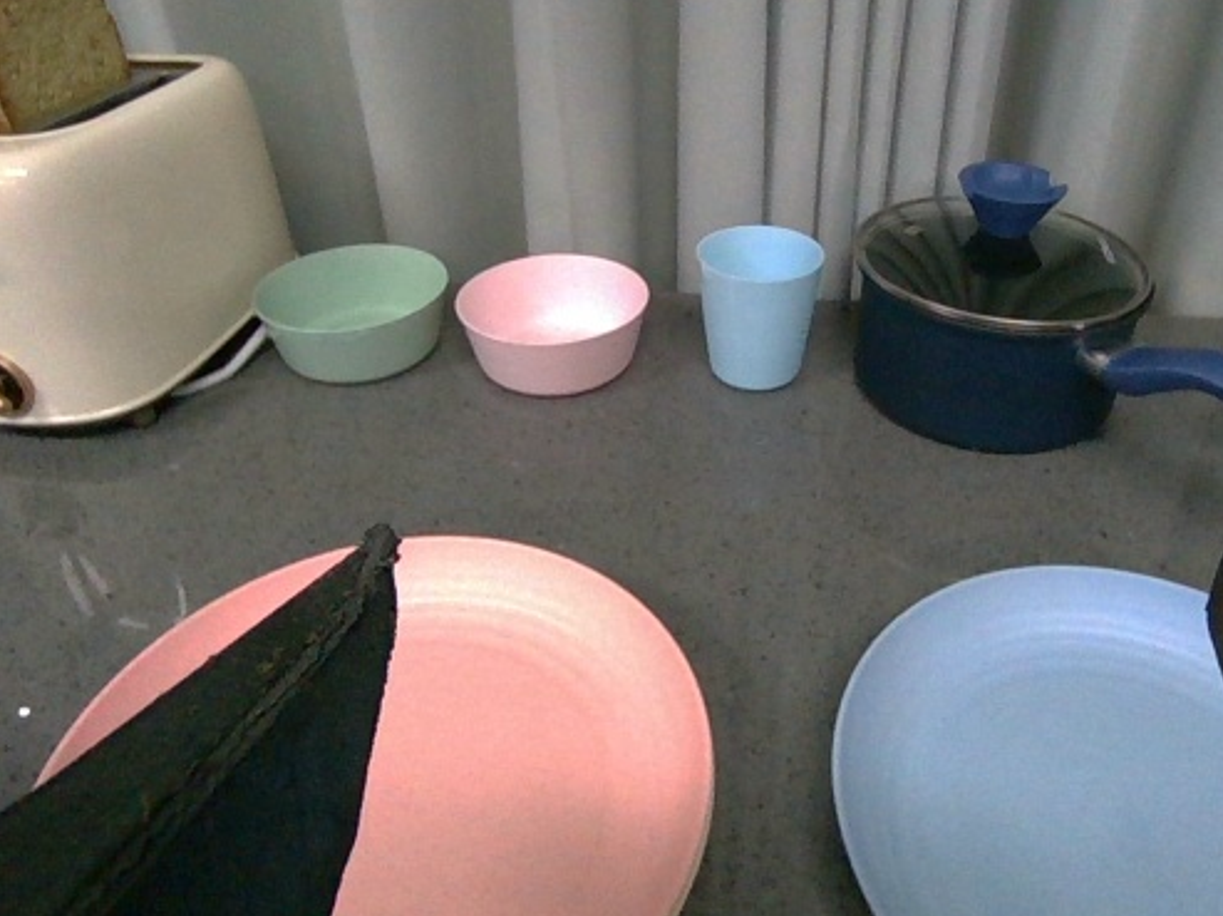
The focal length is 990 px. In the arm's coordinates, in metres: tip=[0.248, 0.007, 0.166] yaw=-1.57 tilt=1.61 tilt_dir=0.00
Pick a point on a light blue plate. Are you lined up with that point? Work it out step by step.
Light blue plate: at (1045, 775)
Going straight down, the gripper lands: below the image
Error right in the image ~ 0.113 m
Error up in the image ~ 0.175 m
Image right, in the arm's axes = (cos(yaw), sin(yaw)) = (cos(-1.57), sin(-1.57)) = (0.001, -1.000)
Image up, in the arm's axes = (-sin(yaw), cos(yaw)) = (1.000, 0.001)
Move = error right * image right + error up * image up = 0.113 * (0.001, -1.000) + 0.175 * (1.000, 0.001) = (0.175, -0.113) m
New position = tip + move = (0.248, 0.007) + (0.175, -0.113) = (0.423, -0.106) m
Length of the move = sqrt(0.175**2 + (-0.113)**2) = 0.208 m
Lined up (within 0.02 m)? 0.208 >= 0.02, so no
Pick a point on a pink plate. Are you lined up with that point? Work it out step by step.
Pink plate: at (539, 793)
Going straight down, the gripper lands: below the image
Error right in the image ~ -0.074 m
Error up in the image ~ 0.161 m
Image right, in the arm's axes = (cos(yaw), sin(yaw)) = (cos(-1.57), sin(-1.57)) = (0.001, -1.000)
Image up, in the arm's axes = (-sin(yaw), cos(yaw)) = (1.000, 0.001)
Move = error right * image right + error up * image up = -0.074 * (0.001, -1.000) + 0.161 * (1.000, 0.001) = (0.161, 0.074) m
New position = tip + move = (0.248, 0.007) + (0.161, 0.074) = (0.409, 0.081) m
Length of the move = sqrt(0.161**2 + 0.074**2) = 0.177 m
Lined up (within 0.02 m)? 0.177 >= 0.02, so no
